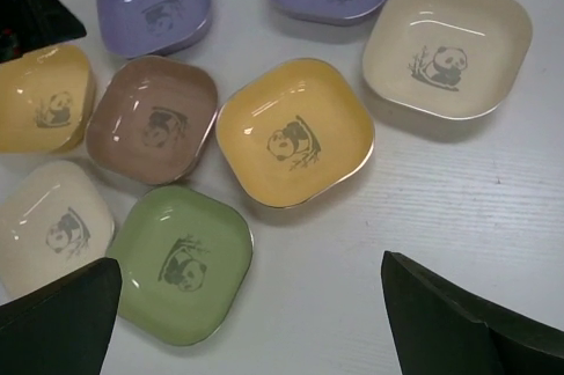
For someone being photographed and looking back at this camera, is the brown plate at (154,116) on their right or left?
right
If the robot grabbed at the view's centre and missed the cream plate at (447,45), on which side of the cream plate at (447,45) did that attempt land, right or left?
left
